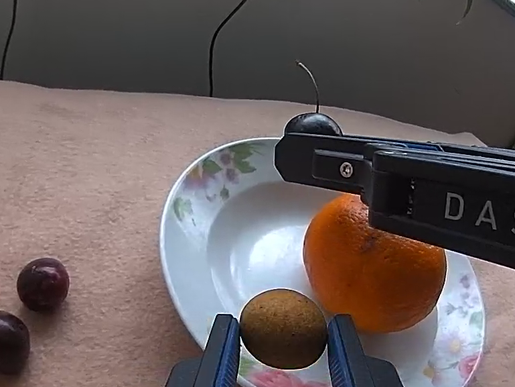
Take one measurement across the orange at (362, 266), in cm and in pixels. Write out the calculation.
Real size ≈ 7.0 cm
Edge pixels: (307, 231), (432, 310)
Apparent size = √((432 - 307)² + (310 - 231)²) = 148 px
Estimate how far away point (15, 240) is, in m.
0.171
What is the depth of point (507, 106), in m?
0.699
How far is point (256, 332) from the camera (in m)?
0.120
